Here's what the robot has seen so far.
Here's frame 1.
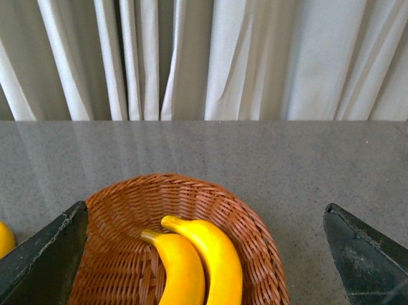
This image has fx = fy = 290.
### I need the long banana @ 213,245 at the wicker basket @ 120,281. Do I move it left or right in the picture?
left

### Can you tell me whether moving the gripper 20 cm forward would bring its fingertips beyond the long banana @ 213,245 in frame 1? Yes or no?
yes

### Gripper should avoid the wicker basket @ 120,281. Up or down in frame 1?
up

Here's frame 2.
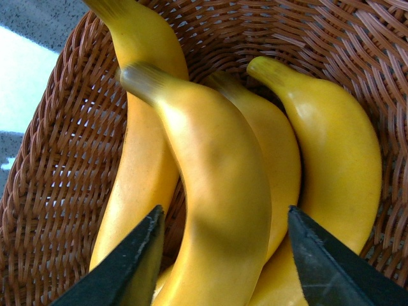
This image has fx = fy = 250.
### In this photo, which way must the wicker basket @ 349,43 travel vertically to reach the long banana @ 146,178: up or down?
down

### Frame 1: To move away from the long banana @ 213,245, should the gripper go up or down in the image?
up

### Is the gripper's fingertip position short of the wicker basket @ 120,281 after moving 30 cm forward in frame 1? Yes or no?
no

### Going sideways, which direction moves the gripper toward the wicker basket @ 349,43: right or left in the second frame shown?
right

